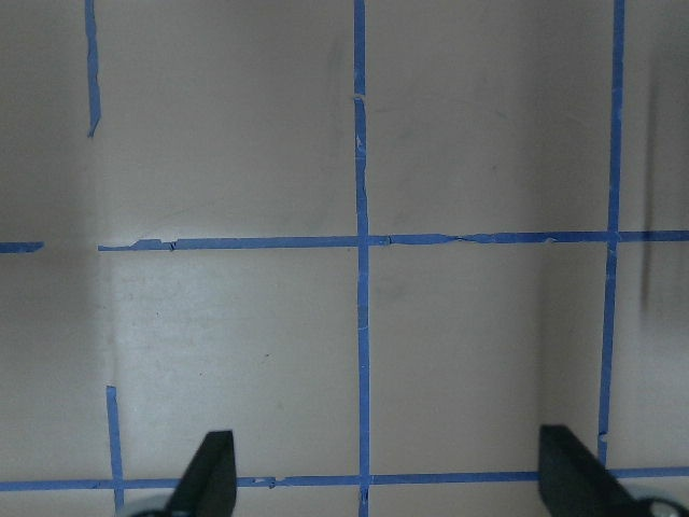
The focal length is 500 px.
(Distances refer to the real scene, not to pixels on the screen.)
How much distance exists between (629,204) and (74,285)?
21.00 inches

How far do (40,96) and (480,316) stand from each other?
0.460 metres

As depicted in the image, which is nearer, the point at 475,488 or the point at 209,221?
the point at 209,221

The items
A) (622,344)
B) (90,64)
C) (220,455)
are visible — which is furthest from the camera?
(622,344)

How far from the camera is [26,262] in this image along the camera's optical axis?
1.546 feet

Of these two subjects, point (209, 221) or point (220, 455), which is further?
point (209, 221)

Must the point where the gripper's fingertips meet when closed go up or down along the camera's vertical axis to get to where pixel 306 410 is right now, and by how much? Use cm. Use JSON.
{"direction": "down", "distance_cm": 9.3}

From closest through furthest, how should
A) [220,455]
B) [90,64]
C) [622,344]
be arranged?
[220,455]
[90,64]
[622,344]

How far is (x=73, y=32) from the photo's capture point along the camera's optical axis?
44.9 cm

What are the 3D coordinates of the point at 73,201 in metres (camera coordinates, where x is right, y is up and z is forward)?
(-0.260, 0.050, 0.465)

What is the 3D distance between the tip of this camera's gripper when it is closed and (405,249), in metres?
0.323

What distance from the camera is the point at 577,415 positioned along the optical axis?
493 millimetres

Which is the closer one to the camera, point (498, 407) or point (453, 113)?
point (453, 113)

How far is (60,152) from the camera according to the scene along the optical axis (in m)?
0.460

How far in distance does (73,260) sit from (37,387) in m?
0.133

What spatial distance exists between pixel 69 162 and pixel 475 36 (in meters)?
0.392

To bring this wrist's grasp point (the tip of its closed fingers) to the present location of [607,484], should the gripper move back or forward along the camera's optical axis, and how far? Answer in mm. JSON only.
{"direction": "back", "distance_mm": 47}

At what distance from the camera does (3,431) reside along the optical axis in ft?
1.605

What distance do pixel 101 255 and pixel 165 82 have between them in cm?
17.3

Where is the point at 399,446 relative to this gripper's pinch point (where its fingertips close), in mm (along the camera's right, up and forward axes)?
(38, -130, 335)

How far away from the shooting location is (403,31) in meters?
0.452

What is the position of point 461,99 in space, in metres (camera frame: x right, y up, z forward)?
(0.102, 0.144, 0.459)

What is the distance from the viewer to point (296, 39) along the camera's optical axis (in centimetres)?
45.2

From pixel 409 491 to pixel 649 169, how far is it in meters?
0.390

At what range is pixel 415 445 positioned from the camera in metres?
0.495

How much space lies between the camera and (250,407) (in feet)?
1.605

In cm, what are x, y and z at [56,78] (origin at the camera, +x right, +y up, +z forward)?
(-26.9, 16.2, 45.3)
